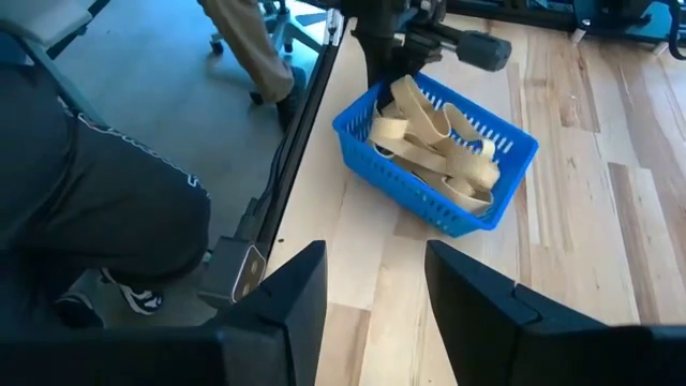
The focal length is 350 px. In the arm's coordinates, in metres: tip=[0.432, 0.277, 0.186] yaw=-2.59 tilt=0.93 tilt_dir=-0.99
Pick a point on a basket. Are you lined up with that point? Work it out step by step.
Basket: at (429, 206)
Where the gripper would land, going straight down: (370, 348)
Gap right in the image ≈ 0.052 m
Gap up in the image ≈ 0.107 m
Image right, in the arm's axes = (cos(yaw), sin(yaw)) = (cos(-2.59), sin(-2.59)) = (-0.852, -0.524)
Image up, in the arm's axes = (-sin(yaw), cos(yaw)) = (0.524, -0.852)
Move = gap right × image right + gap up × image up = 0.052 × (-0.852, -0.524) + 0.107 × (0.524, -0.852) = (0.012, -0.118) m
New position = tip + move = (0.432, 0.277) + (0.012, -0.118) = (0.444, 0.159) m
Distance to move = √(0.012² + (-0.118)²) = 0.119 m
Lined up (within 0.02 m)? 0.119 ≥ 0.02, so no
